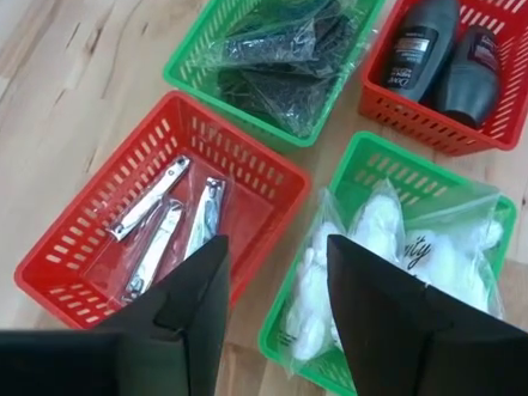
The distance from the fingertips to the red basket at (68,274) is 20.4 cm.
